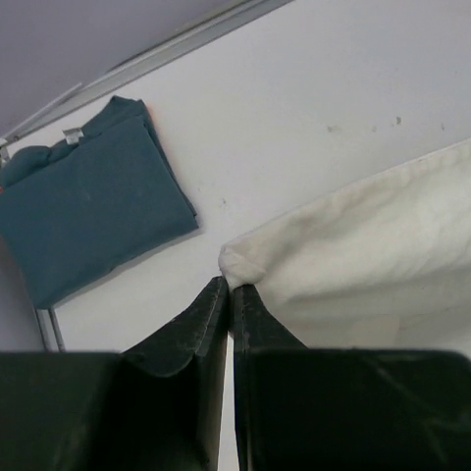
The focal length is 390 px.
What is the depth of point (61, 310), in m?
0.548
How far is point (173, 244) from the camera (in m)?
0.551
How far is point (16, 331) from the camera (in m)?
0.547
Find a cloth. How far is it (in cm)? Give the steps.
Location: (81, 208)
Edge pixels: (5, 243), (165, 158)
Apparent size = √((165 - 5)² + (243 - 158)²) = 181 px
Physical size ≈ 25.7 cm
Depth = focal length · physical size / apparent size = 390 · 25.7 / 181 = 55.4 cm
